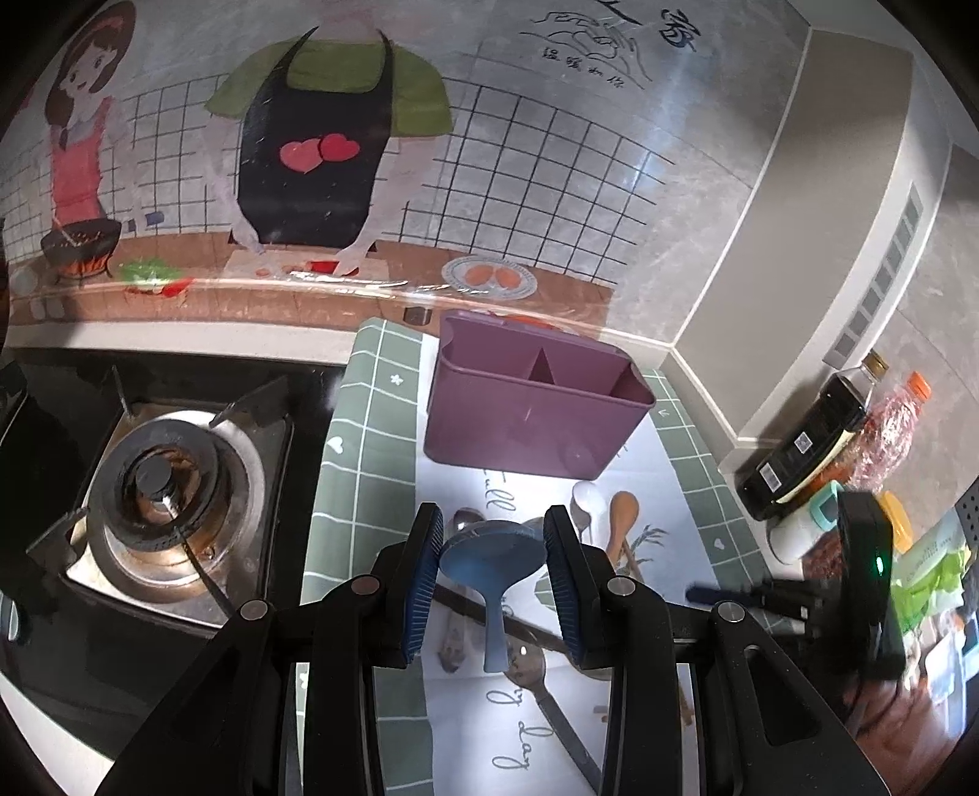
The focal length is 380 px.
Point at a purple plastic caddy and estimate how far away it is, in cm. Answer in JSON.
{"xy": [521, 399], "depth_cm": 28.4}
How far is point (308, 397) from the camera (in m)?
0.334
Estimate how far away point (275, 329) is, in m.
0.399
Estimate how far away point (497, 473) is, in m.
0.344
